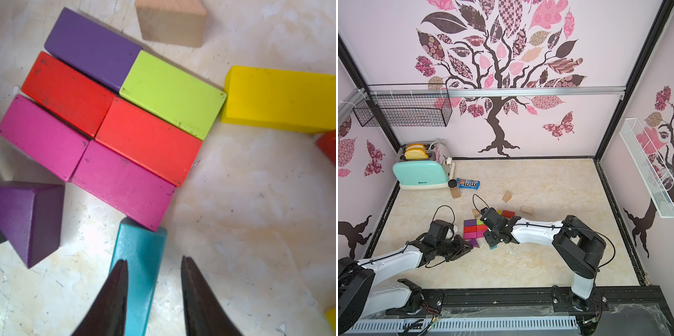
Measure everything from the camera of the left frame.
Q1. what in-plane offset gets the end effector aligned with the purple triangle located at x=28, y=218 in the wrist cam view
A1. Left by 2.8 in and up by 0.6 in.

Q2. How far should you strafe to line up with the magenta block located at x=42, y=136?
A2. Left by 2.9 in.

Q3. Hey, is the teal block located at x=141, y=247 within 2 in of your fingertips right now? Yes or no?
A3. Yes.

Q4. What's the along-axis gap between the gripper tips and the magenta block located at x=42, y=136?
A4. 2.1 in.

